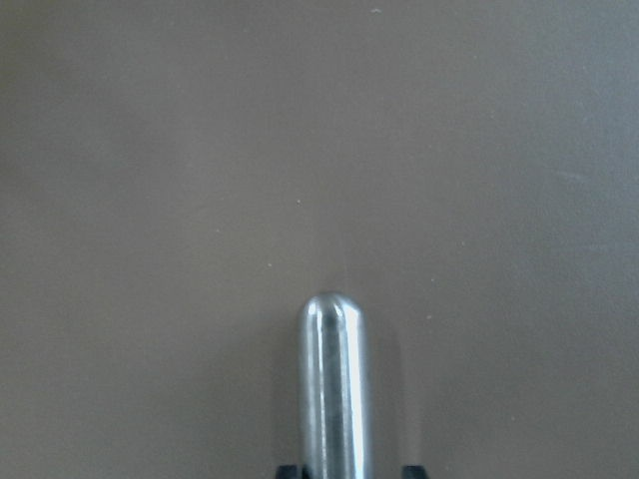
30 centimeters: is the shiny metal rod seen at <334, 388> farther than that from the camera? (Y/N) N
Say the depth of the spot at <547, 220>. About 17.3 centimeters from the camera.
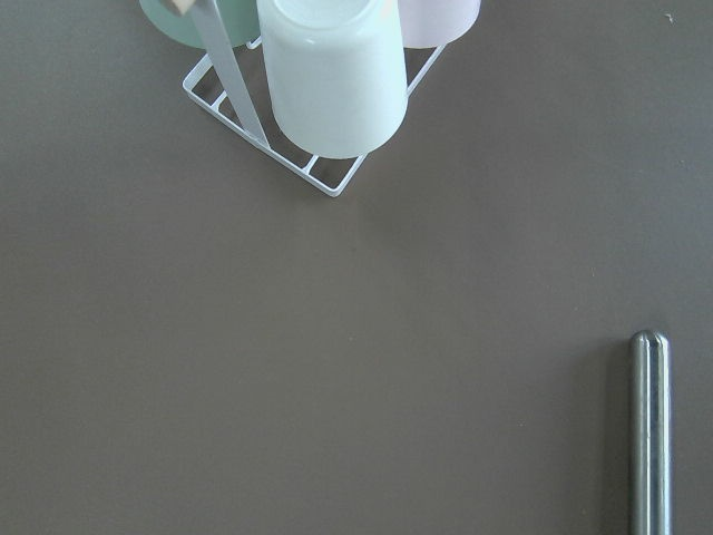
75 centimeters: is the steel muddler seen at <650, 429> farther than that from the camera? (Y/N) N
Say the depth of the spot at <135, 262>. About 35.5 centimeters from the camera.
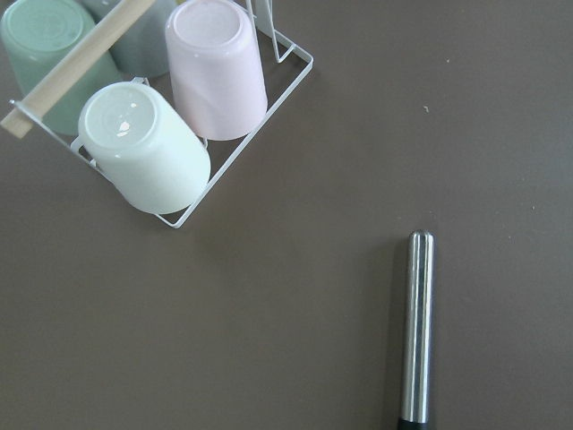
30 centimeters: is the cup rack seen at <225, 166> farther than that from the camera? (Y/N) Y
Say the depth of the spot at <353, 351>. About 39.0 centimeters from the camera.
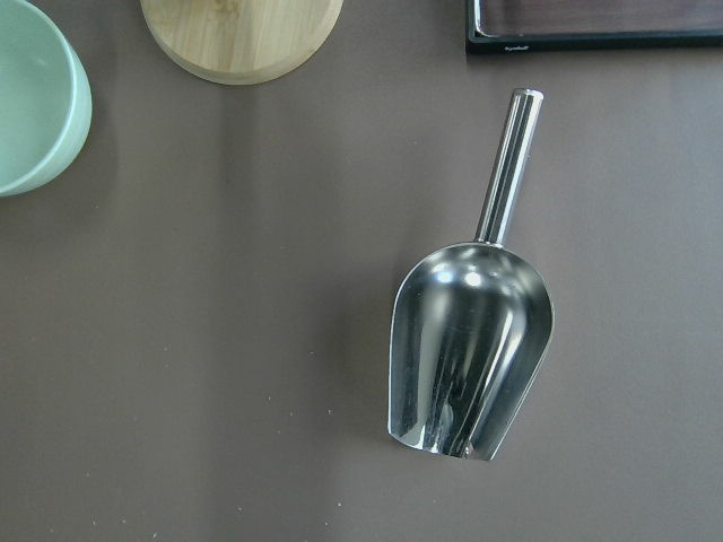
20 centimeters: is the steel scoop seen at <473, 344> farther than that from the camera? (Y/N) Y
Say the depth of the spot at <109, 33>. About 38.5 centimeters from the camera.
